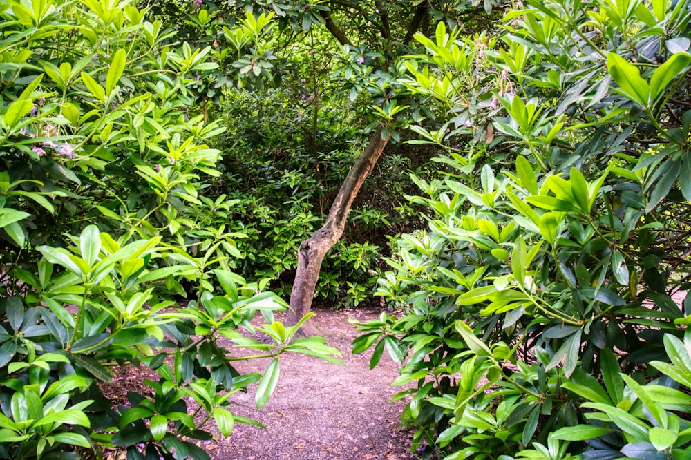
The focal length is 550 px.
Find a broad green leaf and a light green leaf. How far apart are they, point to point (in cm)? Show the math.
Broad green leaf: pixel (621, 419), depth ≈ 95.9 cm
Light green leaf: pixel (580, 432), depth ≈ 103.9 cm
Gap in the image plane ≈ 6.5 cm
Depth gap = 103.9 − 95.9 = 8.0 cm
Total distance = √(gap in the image plane² + depth gap²) = √(6.5² + 8.0²) = 10.3 cm
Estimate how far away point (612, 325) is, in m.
1.16
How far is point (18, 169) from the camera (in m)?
1.21
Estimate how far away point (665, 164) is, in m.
1.07
